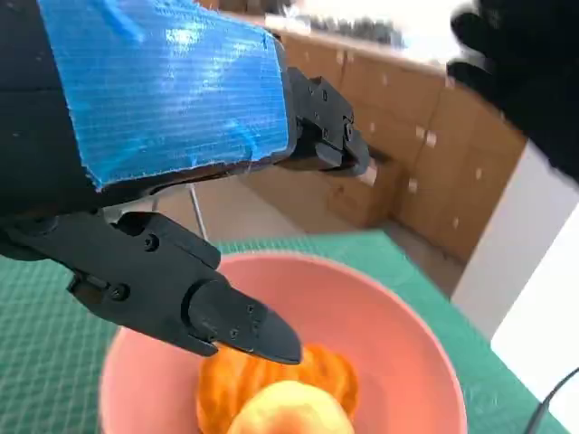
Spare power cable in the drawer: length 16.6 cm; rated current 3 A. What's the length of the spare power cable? The spare power cable is 16.6 cm long.
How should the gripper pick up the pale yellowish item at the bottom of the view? Gently, from above, with light grip force
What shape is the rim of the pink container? Round
Is the bowl located at (408, 343) more in the foreground than the point at (55, 102)? (Y/N) N
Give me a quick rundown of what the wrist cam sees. A black gripper, with blue tape on one part, is over a pink bowl holding an orange item and a paler, yellowish rounded one. The bowl sits on a green surface with a grid pattern. Brown cabinets are blurred in the background.
